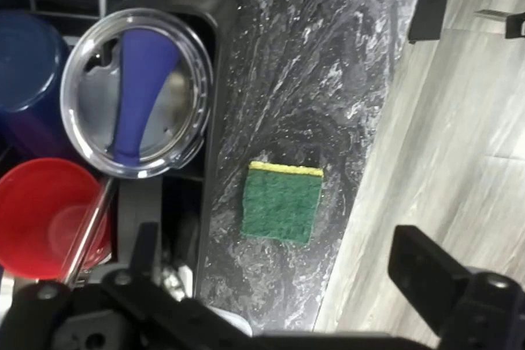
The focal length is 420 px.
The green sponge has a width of 73 millimeters.
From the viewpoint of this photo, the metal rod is 240 millimeters away.
